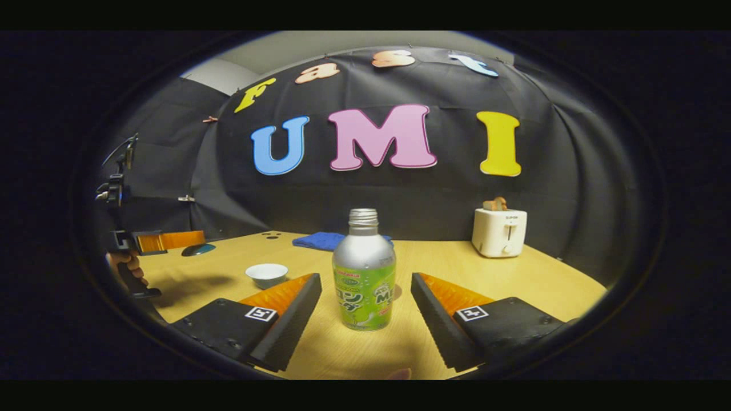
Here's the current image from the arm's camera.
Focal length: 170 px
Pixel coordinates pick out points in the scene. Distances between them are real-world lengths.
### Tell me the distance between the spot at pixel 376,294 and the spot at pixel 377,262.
0.042 m

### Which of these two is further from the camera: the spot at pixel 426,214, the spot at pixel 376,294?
The spot at pixel 426,214

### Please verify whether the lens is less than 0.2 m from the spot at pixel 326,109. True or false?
False

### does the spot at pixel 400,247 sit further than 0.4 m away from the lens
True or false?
True

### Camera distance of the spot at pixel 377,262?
0.166 m

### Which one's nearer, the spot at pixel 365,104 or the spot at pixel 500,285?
The spot at pixel 500,285

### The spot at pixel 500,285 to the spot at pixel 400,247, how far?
0.356 m

